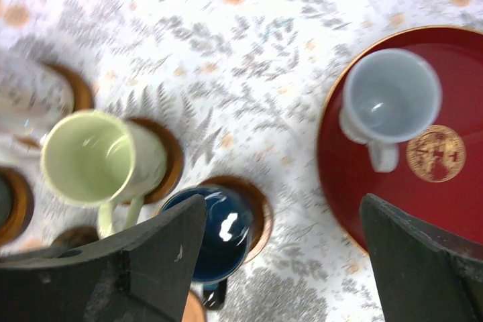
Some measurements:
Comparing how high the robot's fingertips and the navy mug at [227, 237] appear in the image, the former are higher.
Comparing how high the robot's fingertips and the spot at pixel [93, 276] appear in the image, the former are higher.
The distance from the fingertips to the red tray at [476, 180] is 31 cm.
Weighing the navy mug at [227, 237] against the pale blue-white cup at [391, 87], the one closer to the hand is the navy mug.
